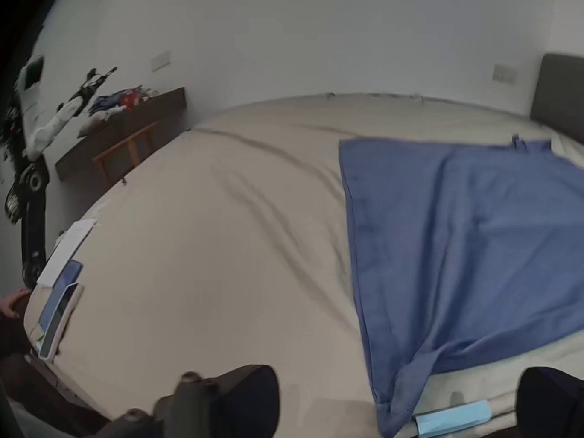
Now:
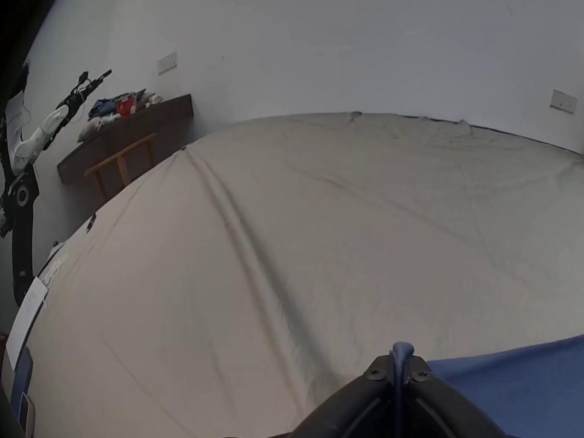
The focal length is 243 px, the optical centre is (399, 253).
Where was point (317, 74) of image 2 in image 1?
[296, 64]
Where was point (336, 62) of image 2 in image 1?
[312, 54]
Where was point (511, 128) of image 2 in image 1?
[460, 98]
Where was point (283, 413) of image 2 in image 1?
[321, 187]
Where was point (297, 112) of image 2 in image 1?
[280, 97]
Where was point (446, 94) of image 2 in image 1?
[403, 74]
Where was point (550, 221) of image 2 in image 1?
[466, 140]
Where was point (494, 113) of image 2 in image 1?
[445, 86]
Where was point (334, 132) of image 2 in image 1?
[317, 107]
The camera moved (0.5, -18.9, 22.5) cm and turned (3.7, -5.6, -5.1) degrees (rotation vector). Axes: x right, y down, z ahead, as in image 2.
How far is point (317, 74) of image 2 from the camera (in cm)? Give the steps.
Match in image 1: (296, 64)
Lens distortion: too large to triangulate
Depth ≈ 87.2 cm
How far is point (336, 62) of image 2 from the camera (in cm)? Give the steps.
Match in image 1: (312, 54)
Lens distortion: too large to triangulate
Depth ≈ 84.7 cm
